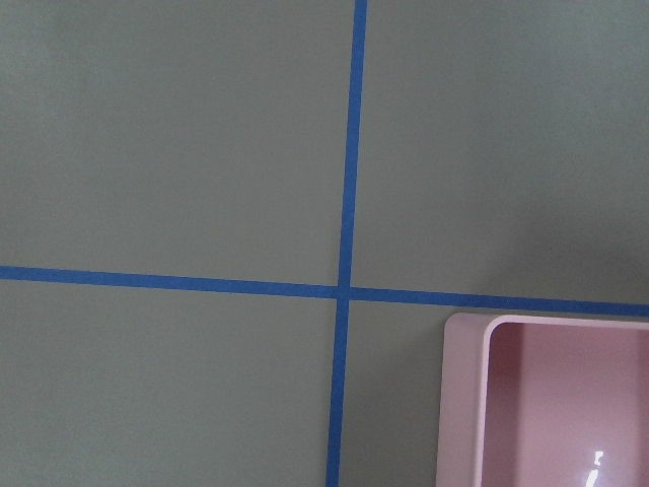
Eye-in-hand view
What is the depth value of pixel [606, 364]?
The camera is 372 millimeters from pixel [606, 364].
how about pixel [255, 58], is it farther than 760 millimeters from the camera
No.
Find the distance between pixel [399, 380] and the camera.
Close to 368 millimeters.
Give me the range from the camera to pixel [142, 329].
Somewhere near 357 millimeters.
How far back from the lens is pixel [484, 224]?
Estimated at 376 millimeters.
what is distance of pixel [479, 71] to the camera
Around 380 millimeters.
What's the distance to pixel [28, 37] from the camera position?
Pixel [28, 37] sits about 360 millimeters away.
